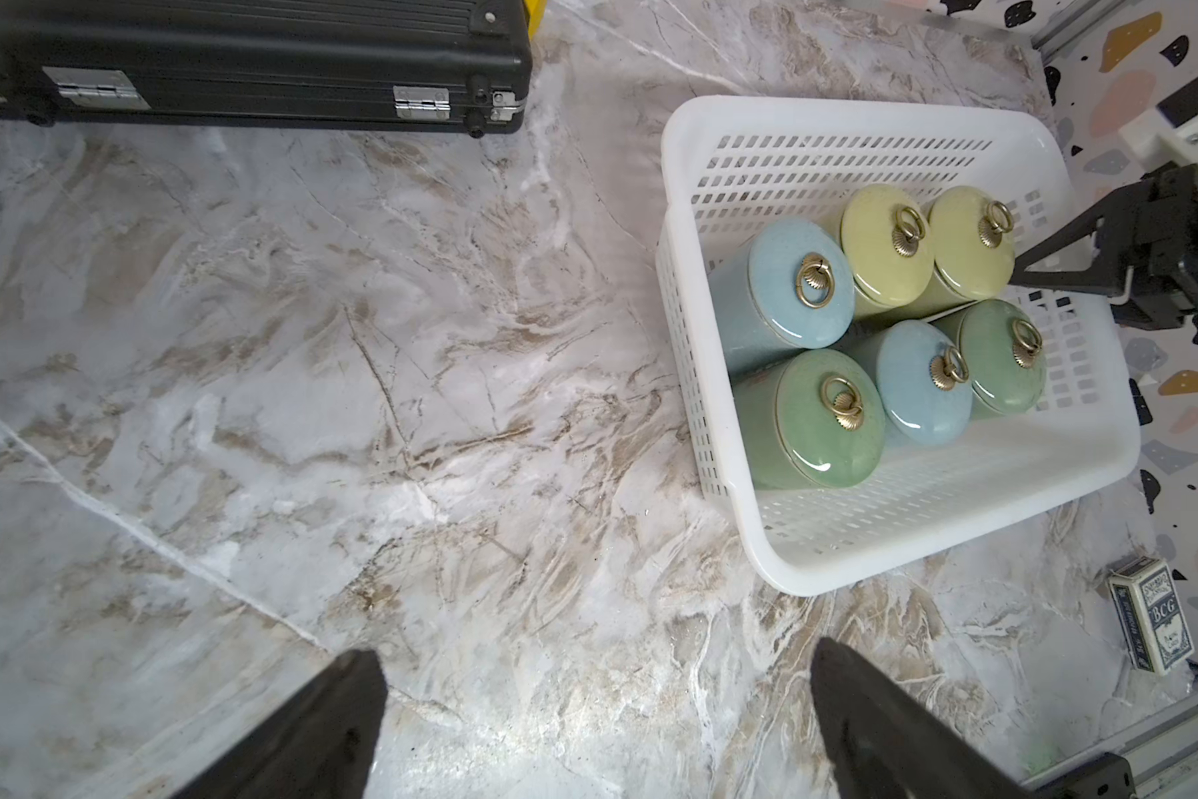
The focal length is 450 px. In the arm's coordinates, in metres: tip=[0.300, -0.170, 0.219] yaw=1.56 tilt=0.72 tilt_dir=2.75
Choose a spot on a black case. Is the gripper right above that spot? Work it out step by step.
Black case: pixel (349, 63)
Where the gripper would land: (501, 558)
Gap right in the picture ≈ -0.098 m
Gap up in the picture ≈ 0.258 m
Picture right, in the arm's axes = (cos(yaw), sin(yaw)) = (cos(1.56), sin(1.56)) = (0.011, 1.000)
Picture up, in the arm's axes = (-sin(yaw), cos(yaw)) = (-1.000, 0.011)
Move = gap right * picture right + gap up * picture up = -0.098 * (0.011, 1.000) + 0.258 * (-1.000, 0.011) = (-0.259, -0.095) m
New position = tip + move = (0.300, -0.170) + (-0.259, -0.095) = (0.041, -0.265) m
Distance to move = sqrt((-0.259)^2 + (-0.095)^2) = 0.276 m
Lined up (within 0.02 m)? 0.276 >= 0.02, so no
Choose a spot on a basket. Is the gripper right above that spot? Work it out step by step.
Basket: pixel (759, 158)
Where the gripper would land: (501, 558)
Gap right in the picture ≈ 0.144 m
Gap up in the picture ≈ 0.234 m
Picture right, in the arm's axes = (cos(yaw), sin(yaw)) = (cos(1.56), sin(1.56)) = (0.011, 1.000)
Picture up, in the arm's axes = (-sin(yaw), cos(yaw)) = (-1.000, 0.011)
Move = gap right * picture right + gap up * picture up = 0.144 * (0.011, 1.000) + 0.234 * (-1.000, 0.011) = (-0.232, 0.147) m
New position = tip + move = (0.300, -0.170) + (-0.232, 0.147) = (0.068, -0.023) m
Distance to move = sqrt((-0.232)^2 + 0.147^2) = 0.275 m
Lined up (within 0.02 m)? 0.275 >= 0.02, so no
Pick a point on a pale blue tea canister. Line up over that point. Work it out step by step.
Pale blue tea canister: pixel (781, 286)
Where the gripper would land: (501, 558)
Gap right in the picture ≈ 0.146 m
Gap up in the picture ≈ 0.148 m
Picture right, in the arm's axes = (cos(yaw), sin(yaw)) = (cos(1.56), sin(1.56)) = (0.011, 1.000)
Picture up, in the arm's axes = (-sin(yaw), cos(yaw)) = (-1.000, 0.011)
Move = gap right * picture right + gap up * picture up = 0.146 * (0.011, 1.000) + 0.148 * (-1.000, 0.011) = (-0.146, 0.148) m
New position = tip + move = (0.300, -0.170) + (-0.146, 0.148) = (0.154, -0.022) m
Distance to move = sqrt((-0.146)^2 + 0.148^2) = 0.208 m
Lined up already (within 0.02 m)? 0.208 >= 0.02, so no
